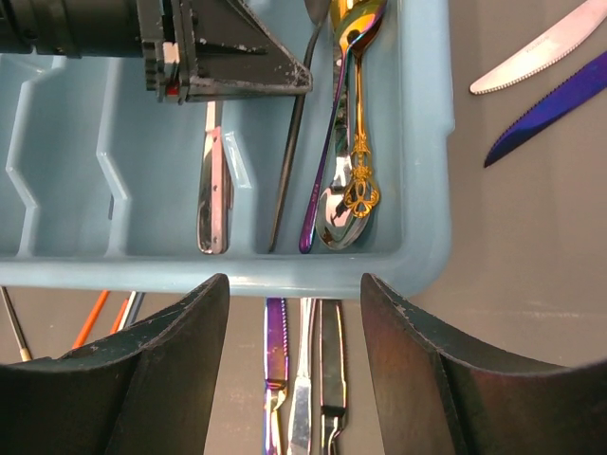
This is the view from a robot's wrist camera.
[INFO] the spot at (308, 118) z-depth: 12in.
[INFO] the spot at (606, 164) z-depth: 9in.
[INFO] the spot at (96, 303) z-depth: 15in.
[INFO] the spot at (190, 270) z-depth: 9in.
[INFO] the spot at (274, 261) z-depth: 8in.
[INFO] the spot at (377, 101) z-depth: 11in.
